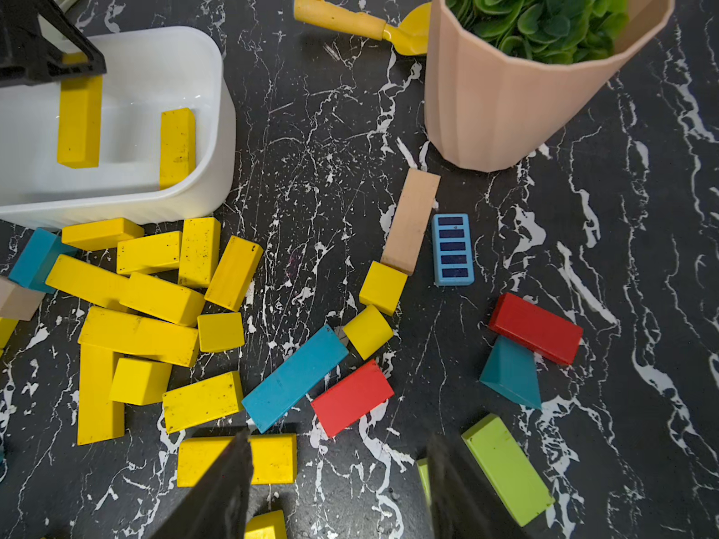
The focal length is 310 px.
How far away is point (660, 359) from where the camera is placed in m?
0.255

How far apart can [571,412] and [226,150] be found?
1.142 feet

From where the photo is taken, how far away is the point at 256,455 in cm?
7.8

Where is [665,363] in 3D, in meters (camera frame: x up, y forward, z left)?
(-0.069, 0.255, -0.237)

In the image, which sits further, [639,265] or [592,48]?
[639,265]

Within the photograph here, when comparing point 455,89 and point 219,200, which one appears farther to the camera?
point 219,200

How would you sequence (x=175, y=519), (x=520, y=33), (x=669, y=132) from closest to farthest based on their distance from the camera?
(x=175, y=519) → (x=520, y=33) → (x=669, y=132)

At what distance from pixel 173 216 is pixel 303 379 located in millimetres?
182

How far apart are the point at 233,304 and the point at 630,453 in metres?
0.326

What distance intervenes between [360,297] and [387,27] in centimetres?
27.6

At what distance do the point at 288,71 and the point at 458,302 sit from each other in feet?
0.959

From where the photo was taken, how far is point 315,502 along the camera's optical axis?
23.1cm

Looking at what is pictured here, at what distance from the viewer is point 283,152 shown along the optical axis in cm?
31.1

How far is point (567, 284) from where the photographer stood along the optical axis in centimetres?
27.1

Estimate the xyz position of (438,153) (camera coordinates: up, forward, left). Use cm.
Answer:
(10.6, 30.7, -7.5)

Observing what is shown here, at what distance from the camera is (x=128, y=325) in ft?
0.797

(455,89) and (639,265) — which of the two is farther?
(639,265)

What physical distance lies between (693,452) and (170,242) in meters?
0.445

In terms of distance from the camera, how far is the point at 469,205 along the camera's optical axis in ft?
0.957

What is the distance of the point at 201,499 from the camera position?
62 mm

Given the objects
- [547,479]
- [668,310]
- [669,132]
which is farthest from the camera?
[669,132]

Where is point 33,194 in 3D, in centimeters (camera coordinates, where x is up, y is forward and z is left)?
(7.2, 29.1, 33.3)

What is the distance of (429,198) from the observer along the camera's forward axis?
27.8 cm
